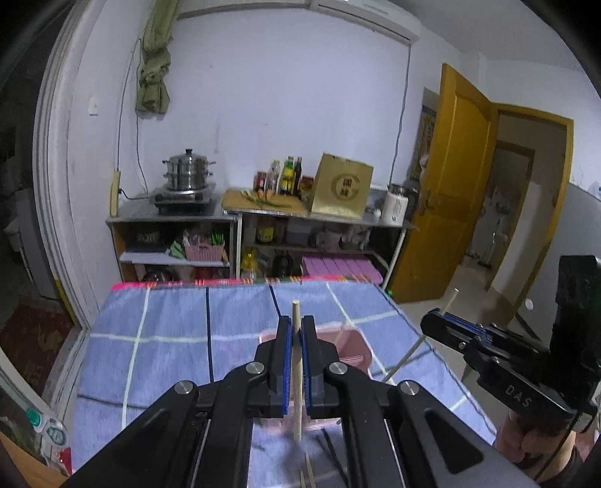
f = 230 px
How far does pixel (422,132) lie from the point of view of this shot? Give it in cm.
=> 146.0
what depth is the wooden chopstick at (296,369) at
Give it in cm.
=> 11.5
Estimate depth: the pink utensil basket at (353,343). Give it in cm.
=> 32.8
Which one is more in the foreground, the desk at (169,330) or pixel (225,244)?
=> desk at (169,330)
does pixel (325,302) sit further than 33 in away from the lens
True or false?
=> false
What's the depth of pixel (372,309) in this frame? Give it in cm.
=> 59.0
